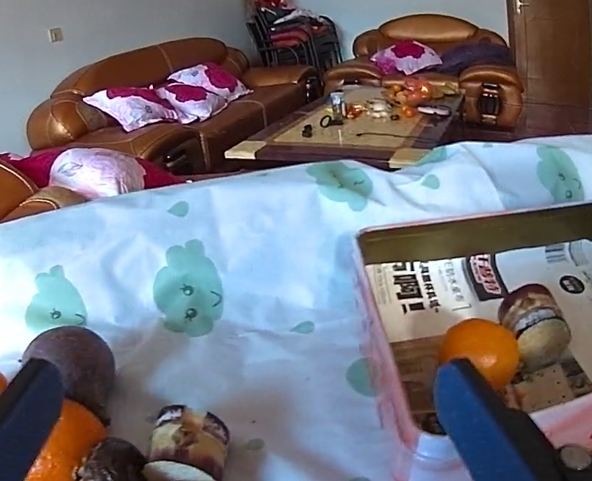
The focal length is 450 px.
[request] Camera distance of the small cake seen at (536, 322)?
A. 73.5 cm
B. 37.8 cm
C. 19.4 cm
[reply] C
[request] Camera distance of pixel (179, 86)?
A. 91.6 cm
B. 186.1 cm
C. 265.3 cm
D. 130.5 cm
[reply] C
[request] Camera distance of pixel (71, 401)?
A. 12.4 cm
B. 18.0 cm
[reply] B
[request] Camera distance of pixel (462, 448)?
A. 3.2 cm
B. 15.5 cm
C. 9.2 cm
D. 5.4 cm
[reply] C
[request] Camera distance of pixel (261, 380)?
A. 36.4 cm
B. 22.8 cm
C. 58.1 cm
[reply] B
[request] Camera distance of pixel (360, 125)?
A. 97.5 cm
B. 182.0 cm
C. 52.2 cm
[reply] B
